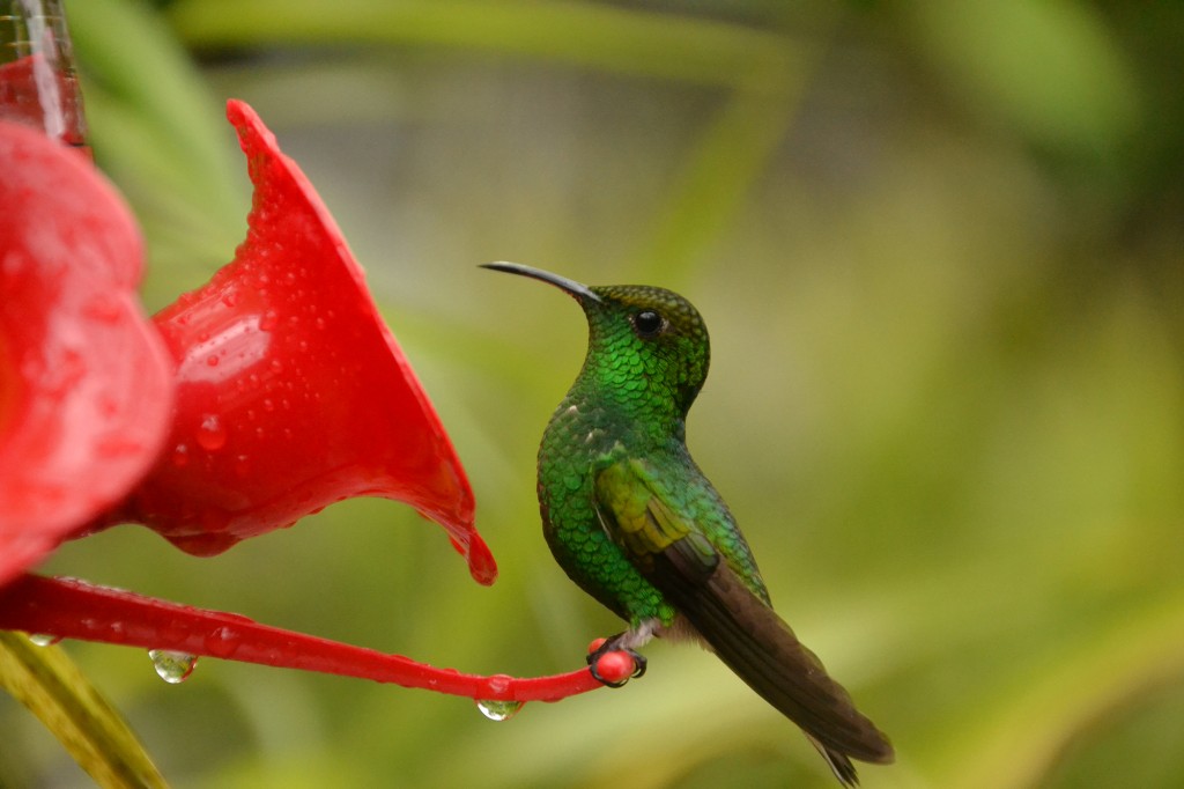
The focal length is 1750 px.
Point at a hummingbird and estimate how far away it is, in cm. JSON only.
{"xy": [672, 515], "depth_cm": 21.8}
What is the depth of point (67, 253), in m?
0.184
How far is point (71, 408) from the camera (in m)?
0.174
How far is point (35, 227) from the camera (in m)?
0.185
